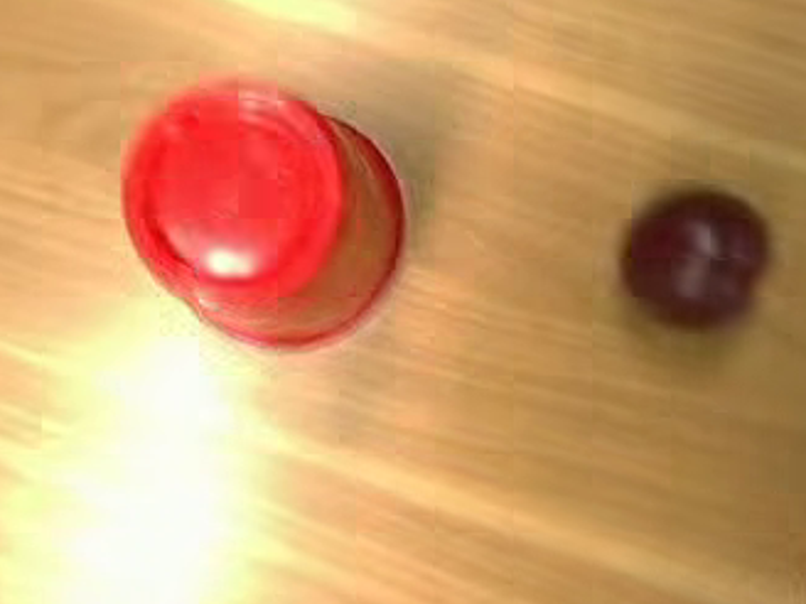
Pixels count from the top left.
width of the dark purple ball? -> Measured across, the dark purple ball comes to 46 mm.
